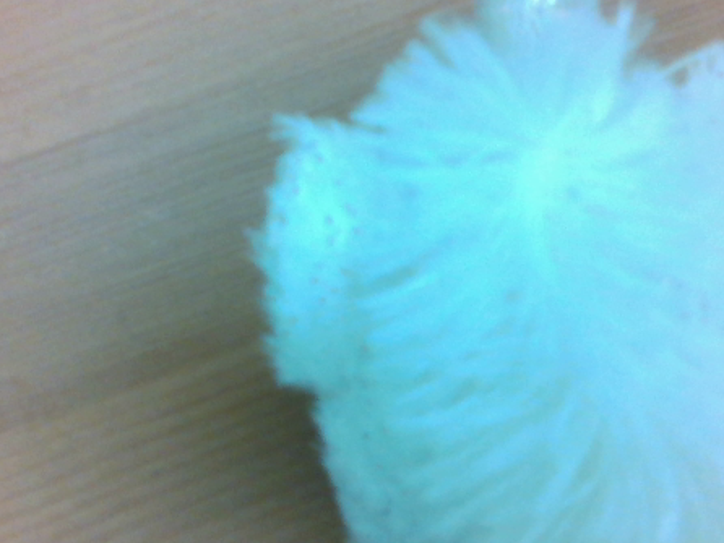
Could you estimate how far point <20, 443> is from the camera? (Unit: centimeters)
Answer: Around 14.3 cm.
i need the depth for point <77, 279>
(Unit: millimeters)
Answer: Around 142 mm.
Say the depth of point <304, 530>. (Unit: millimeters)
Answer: Around 147 mm.
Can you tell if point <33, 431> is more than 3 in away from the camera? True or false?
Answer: True.
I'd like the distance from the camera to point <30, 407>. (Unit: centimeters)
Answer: Around 14.2 cm.
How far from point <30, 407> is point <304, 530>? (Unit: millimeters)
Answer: Around 44 mm.
